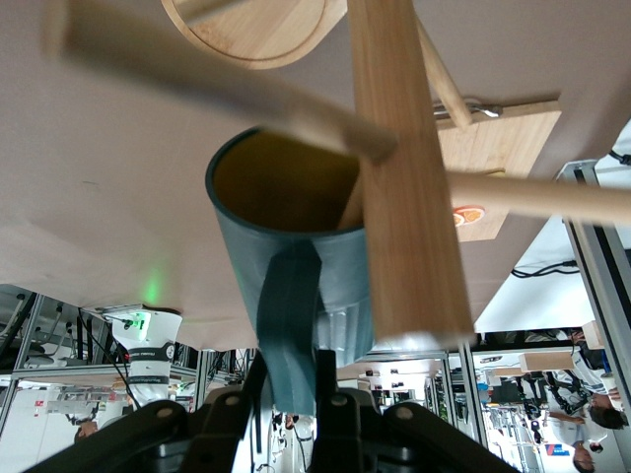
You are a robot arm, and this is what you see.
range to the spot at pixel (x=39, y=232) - 66.2cm
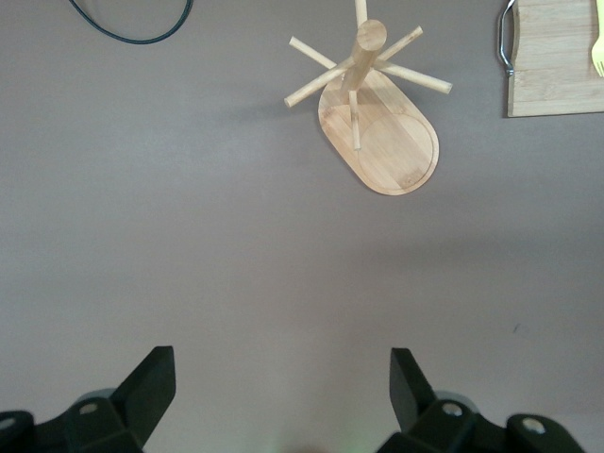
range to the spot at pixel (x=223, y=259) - 63.5cm
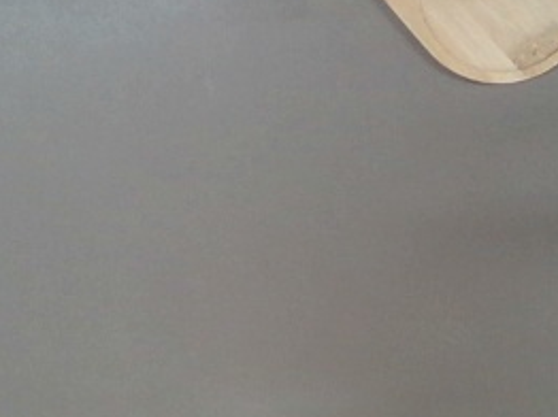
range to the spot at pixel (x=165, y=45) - 61.4cm
